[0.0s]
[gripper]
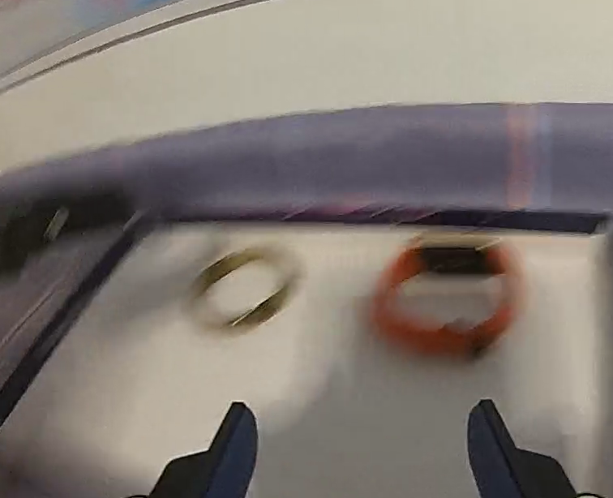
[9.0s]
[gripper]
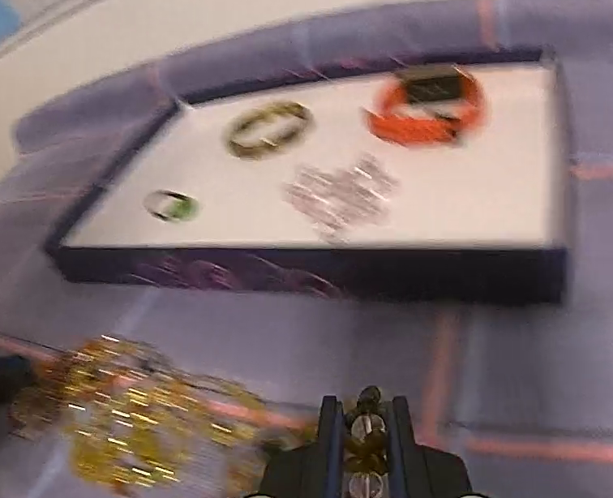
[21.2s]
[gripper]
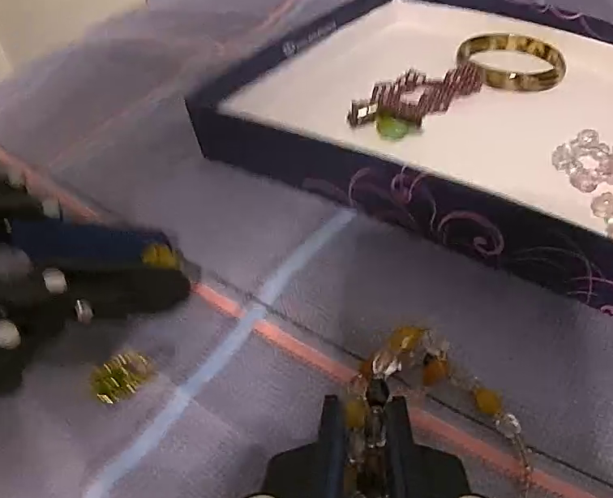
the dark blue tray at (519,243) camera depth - 14.5 cm
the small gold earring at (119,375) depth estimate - 15.4 cm
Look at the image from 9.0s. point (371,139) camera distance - 30.4 cm
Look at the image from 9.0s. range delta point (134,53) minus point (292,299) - 29.6 cm
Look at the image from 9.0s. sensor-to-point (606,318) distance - 16.0 cm
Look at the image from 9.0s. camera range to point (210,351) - 21.9 cm
